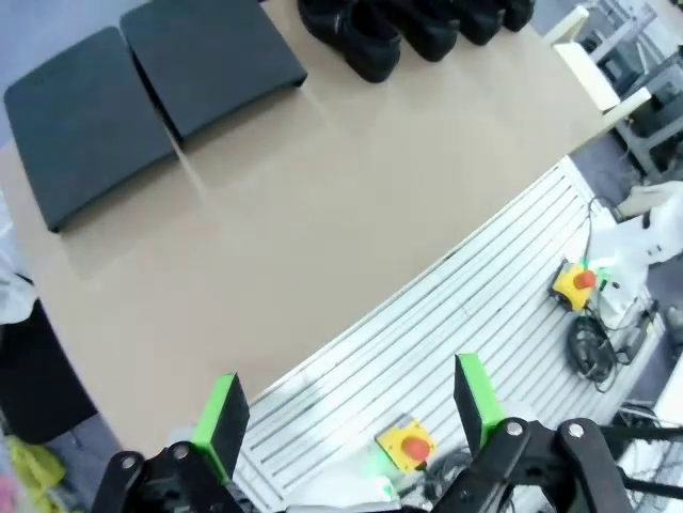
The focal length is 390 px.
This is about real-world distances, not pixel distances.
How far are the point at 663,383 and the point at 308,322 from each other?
237.3cm

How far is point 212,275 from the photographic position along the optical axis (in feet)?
1.683

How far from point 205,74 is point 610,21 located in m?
3.561

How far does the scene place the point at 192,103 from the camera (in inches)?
19.05

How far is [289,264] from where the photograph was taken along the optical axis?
539 mm

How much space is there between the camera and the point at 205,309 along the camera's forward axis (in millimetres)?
501

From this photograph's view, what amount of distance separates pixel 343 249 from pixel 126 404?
0.382 meters

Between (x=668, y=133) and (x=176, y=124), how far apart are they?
96.05 inches

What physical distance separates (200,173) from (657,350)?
97.61 inches

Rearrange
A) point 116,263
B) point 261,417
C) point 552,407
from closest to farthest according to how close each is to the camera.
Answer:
point 116,263
point 261,417
point 552,407

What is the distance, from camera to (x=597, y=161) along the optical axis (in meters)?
1.912

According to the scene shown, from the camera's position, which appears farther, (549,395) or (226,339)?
(549,395)

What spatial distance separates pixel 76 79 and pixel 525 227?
90.0cm

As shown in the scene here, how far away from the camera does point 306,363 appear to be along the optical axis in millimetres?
649

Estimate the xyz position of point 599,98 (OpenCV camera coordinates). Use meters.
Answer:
(0.904, -0.585, 1.092)

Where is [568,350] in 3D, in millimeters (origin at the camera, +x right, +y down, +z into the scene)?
(500, 197, 762)

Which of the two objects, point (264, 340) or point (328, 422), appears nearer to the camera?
point (264, 340)

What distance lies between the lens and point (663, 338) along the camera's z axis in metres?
1.762

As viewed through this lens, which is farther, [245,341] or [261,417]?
[261,417]

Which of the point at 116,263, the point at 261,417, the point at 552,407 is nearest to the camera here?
the point at 116,263

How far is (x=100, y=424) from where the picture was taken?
117.0cm

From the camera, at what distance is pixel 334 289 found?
1.787 feet

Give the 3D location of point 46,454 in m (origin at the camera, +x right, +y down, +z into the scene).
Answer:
(-1.135, 0.725, 1.012)
